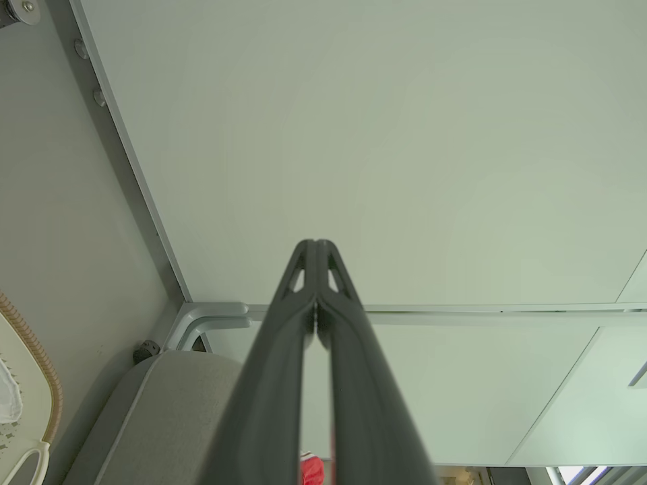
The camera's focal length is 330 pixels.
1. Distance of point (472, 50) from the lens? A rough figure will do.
Close to 530mm.
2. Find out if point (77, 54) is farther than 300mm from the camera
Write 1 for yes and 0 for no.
1
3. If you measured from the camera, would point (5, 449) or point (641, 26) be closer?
Should be point (5, 449).
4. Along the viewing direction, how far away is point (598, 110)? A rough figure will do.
Depth: 573mm.
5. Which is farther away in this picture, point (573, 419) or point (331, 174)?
I'd go with point (573, 419).
